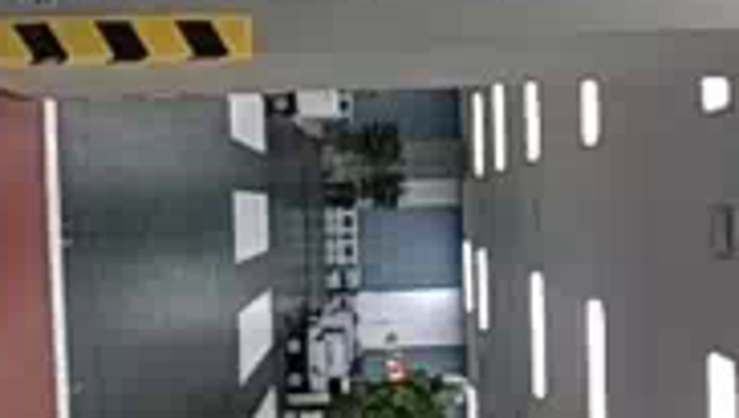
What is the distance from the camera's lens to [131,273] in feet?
13.602

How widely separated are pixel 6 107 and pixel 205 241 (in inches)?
118.71

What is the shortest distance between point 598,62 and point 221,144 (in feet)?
14.224

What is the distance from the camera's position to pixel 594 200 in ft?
21.594

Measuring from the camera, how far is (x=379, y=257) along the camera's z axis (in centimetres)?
1175.3

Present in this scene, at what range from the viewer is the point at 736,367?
396.5 centimetres

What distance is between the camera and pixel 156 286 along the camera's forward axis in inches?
179.59

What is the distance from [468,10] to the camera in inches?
82.30

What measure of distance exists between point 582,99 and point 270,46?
5.086 m

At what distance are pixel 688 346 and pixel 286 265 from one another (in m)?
5.933

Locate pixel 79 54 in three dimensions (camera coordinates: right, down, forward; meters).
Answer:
(-0.689, -0.368, 2.143)

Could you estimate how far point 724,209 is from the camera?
13.305ft

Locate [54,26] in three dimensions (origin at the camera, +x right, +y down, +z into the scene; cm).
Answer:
(-73.4, -42.8, 210.8)

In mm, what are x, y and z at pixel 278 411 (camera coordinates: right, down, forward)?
(-895, 2027, 8778)

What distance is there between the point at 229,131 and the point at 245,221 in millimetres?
890

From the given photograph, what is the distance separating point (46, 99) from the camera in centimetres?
310.3

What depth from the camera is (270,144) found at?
9170 mm
